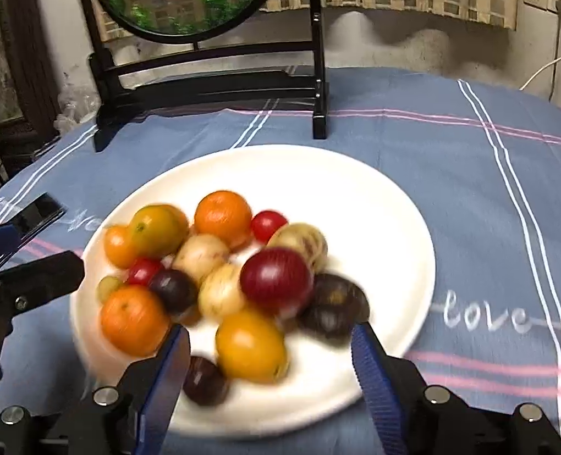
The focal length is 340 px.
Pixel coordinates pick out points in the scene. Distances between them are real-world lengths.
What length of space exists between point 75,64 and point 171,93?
1.199 m

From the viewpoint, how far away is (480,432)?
0.201 feet

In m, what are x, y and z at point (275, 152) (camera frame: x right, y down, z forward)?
(-0.004, -0.070, 0.309)

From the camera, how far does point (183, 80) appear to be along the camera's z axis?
1.492 ft

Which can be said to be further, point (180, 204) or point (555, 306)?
point (180, 204)

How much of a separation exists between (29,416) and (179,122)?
45.8cm

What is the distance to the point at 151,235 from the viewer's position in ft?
0.660

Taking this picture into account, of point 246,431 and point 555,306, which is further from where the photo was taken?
point 555,306

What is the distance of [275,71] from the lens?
1.399 ft

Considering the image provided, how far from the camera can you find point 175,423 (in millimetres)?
135

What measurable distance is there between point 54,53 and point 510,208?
5.749ft

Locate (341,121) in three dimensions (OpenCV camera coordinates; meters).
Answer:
(0.078, -0.136, 0.412)

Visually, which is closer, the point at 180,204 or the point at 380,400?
the point at 380,400

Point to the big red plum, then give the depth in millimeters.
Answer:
(276, 281), 165 millimeters

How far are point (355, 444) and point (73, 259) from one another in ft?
0.536

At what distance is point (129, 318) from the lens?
0.179 m

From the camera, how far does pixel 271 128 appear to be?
16.83 inches

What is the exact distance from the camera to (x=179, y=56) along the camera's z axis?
42.2 centimetres
